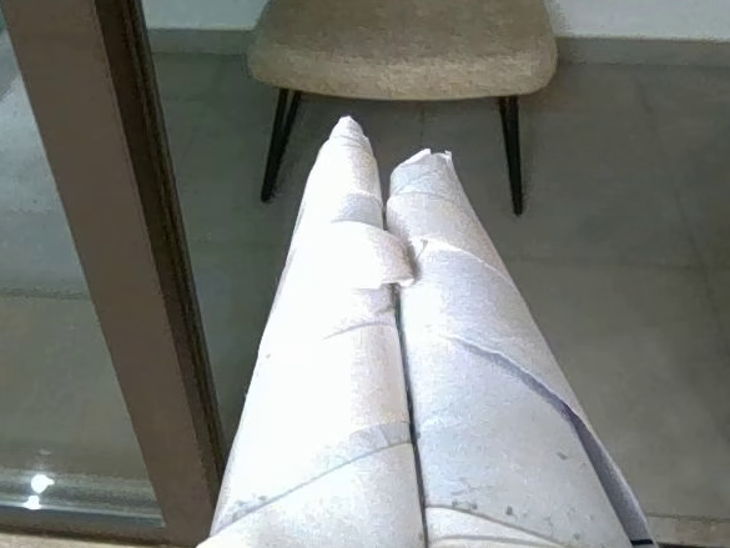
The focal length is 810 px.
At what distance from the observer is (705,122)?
2115mm

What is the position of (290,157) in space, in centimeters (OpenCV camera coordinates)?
(-19.9, -30.2, 210.3)

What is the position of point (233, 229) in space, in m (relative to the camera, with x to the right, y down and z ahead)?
(-0.315, -0.105, 1.913)

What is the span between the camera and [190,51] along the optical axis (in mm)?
2427

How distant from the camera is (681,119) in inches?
83.80

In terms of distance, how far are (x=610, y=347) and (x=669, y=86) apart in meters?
0.944

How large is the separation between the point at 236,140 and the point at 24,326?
1.291m

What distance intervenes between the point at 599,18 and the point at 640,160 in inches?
20.73

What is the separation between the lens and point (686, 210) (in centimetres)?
190.4

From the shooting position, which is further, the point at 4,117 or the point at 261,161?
the point at 261,161

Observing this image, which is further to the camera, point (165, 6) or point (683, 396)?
point (165, 6)

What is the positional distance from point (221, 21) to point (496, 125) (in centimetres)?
90.8

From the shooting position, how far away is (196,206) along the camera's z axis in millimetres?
1942

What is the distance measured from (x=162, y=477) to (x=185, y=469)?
0.039 meters

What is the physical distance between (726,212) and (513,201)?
480 millimetres

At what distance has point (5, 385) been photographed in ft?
3.343

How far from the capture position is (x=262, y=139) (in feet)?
7.053

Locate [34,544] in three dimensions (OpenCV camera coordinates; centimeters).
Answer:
(-51.8, 42.5, 123.3)

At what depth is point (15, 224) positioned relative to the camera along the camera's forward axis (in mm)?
803

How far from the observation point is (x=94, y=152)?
0.724m

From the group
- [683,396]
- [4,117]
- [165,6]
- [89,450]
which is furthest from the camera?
[165,6]

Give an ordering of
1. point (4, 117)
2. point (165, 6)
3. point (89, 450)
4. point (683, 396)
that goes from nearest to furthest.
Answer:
1. point (4, 117)
2. point (89, 450)
3. point (683, 396)
4. point (165, 6)

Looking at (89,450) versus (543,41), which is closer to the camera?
(89,450)
